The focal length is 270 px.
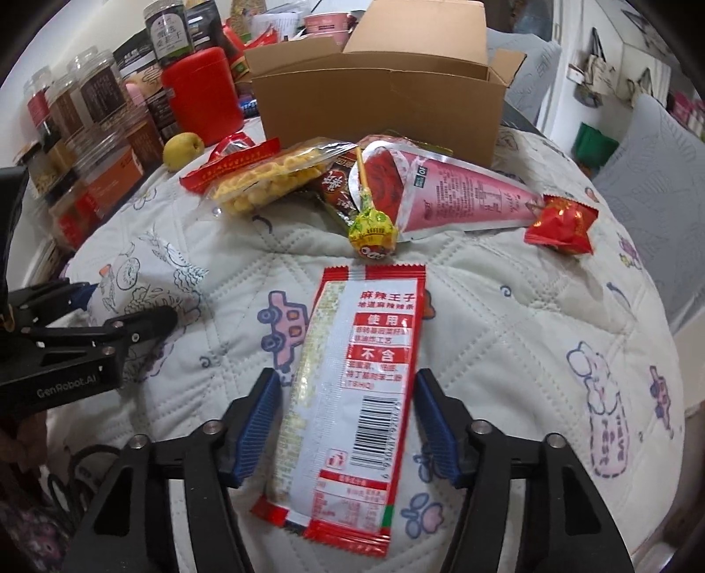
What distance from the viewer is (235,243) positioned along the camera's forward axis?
172 mm

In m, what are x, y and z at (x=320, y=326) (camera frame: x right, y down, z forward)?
(-0.013, 0.013, 0.133)

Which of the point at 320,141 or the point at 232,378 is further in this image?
the point at 320,141

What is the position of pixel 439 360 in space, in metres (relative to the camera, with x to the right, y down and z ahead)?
(0.043, 0.027, 0.117)

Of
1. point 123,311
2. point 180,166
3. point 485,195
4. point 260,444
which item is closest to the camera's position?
point 260,444

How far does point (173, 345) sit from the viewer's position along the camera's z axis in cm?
13.8

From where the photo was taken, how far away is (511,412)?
3.69 inches

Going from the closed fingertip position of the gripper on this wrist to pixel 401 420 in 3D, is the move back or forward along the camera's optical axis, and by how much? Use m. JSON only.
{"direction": "back", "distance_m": 0.028}

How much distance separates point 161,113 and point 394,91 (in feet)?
1.355

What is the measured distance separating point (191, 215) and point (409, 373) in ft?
0.739

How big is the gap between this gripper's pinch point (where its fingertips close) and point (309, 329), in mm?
30

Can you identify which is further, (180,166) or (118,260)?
(180,166)

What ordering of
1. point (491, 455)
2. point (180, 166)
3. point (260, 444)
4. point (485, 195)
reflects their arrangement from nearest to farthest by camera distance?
point (491, 455) → point (260, 444) → point (485, 195) → point (180, 166)

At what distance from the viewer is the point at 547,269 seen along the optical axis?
0.140 metres

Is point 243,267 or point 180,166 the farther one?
point 180,166

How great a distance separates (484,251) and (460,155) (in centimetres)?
10.2

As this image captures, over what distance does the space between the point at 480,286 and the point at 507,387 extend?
0.200 ft

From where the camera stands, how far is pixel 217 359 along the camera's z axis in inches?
5.26

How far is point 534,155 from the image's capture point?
0.225 metres

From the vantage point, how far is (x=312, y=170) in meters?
0.160

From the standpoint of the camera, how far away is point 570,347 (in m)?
0.106

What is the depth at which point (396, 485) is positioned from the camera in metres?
0.087

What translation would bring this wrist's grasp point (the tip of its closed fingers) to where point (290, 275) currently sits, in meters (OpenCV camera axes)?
(-0.035, -0.052, 0.031)

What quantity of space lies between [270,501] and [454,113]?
0.875 feet

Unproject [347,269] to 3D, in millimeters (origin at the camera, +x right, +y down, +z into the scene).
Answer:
(0, -17, 151)

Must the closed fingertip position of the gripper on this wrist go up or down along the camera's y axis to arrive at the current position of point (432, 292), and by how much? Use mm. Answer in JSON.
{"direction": "up", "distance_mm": 41}

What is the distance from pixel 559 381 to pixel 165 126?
0.586 m
